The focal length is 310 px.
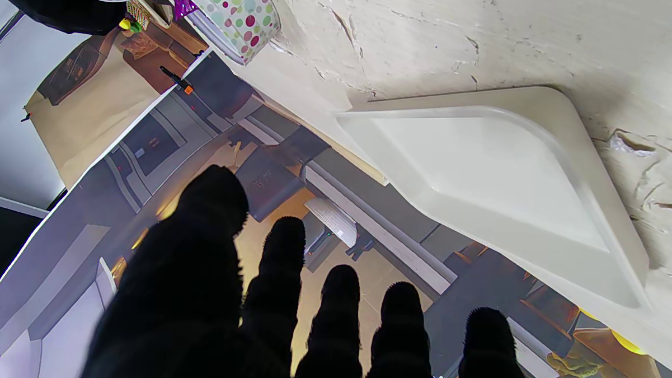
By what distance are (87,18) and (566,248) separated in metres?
0.58

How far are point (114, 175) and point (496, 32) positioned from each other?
1.16 m

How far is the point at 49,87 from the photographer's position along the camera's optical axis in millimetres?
2689

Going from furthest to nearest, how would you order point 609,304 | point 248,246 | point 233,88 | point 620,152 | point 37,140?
1. point 37,140
2. point 233,88
3. point 248,246
4. point 609,304
5. point 620,152

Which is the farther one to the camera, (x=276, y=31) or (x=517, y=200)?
(x=276, y=31)

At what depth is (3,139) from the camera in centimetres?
242.6

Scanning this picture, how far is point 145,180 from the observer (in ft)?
3.02

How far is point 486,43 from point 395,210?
423mm

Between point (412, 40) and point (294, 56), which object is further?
point (294, 56)

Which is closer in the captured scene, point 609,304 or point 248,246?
point 609,304

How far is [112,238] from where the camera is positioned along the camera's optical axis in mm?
864

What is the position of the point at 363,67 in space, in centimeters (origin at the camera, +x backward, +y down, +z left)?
(-34.4, -13.4, -3.0)

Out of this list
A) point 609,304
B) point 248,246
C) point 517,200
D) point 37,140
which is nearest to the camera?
point 517,200

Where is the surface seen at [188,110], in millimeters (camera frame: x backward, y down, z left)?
(-1008, -262, 496)

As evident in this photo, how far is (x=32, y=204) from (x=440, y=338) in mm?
3891

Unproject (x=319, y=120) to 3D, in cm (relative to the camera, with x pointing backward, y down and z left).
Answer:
(-69.4, -15.4, 3.8)

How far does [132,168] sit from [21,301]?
53.9 cm

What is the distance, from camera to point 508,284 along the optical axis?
1.591 feet

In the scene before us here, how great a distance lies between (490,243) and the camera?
359 mm

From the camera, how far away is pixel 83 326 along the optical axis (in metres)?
0.76

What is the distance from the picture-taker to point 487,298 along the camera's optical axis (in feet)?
1.58

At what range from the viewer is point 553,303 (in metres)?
0.46

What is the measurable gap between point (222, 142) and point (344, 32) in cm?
65.0
